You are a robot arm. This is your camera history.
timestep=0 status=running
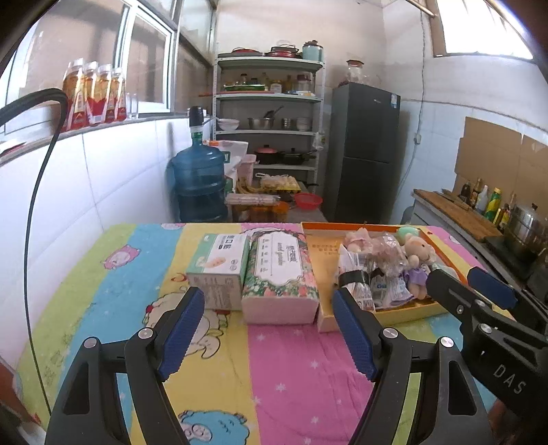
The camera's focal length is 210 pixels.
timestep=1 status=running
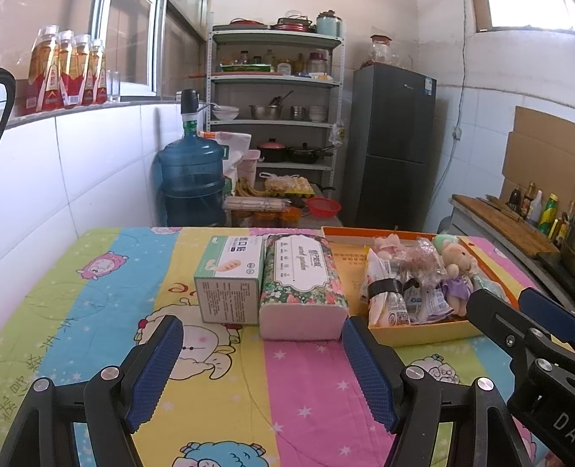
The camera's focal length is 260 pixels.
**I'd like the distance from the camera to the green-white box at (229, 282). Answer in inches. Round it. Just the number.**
10

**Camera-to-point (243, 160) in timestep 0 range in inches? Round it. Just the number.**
55

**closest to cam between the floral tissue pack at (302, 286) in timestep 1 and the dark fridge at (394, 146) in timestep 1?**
floral tissue pack

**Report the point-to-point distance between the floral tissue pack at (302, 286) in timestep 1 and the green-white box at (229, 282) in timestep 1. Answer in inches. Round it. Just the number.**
3

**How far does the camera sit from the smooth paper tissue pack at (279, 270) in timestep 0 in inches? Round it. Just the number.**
10

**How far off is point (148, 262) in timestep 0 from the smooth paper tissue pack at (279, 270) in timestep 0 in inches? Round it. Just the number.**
10

